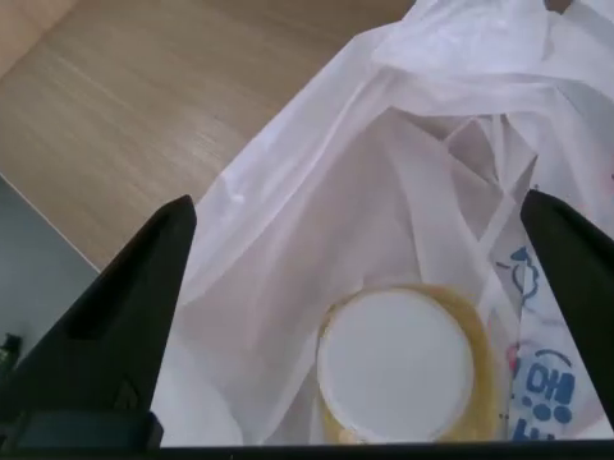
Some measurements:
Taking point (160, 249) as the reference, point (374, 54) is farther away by 13.3 cm.
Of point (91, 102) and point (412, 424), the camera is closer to point (412, 424).
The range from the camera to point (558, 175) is 24.5 cm.
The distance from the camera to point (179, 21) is 42.2 cm.
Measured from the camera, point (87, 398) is 6.5 cm away.
